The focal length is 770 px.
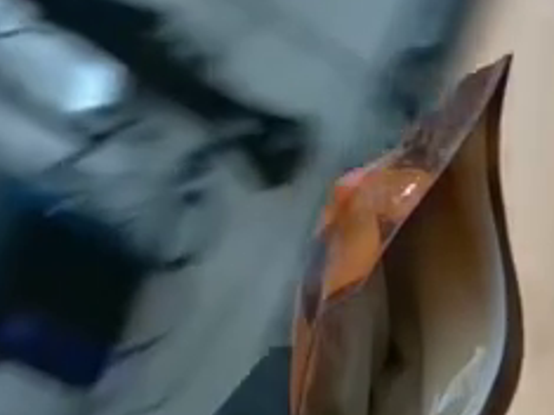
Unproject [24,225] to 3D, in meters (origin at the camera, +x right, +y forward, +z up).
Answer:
(-0.779, 2.335, -0.056)

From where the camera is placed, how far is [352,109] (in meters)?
2.083

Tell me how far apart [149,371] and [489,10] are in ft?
6.143

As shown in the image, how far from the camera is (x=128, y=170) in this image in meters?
2.815

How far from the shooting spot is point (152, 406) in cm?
212.4

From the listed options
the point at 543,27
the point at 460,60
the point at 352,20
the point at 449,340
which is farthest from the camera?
the point at 352,20

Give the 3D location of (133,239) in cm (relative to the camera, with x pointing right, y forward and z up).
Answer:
(-47.6, 251.6, -10.7)

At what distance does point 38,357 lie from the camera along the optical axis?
7.614ft

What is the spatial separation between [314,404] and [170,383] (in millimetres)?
2109

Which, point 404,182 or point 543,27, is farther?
point 543,27

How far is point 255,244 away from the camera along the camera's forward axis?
2135mm

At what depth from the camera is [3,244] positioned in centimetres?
229.8

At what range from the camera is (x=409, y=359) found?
0.075 meters

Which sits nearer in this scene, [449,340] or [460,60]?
[449,340]

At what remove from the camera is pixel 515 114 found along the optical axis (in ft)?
1.541

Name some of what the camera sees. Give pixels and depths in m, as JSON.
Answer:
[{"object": "orange-brown spice packet", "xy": [404, 371], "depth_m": 0.075}]
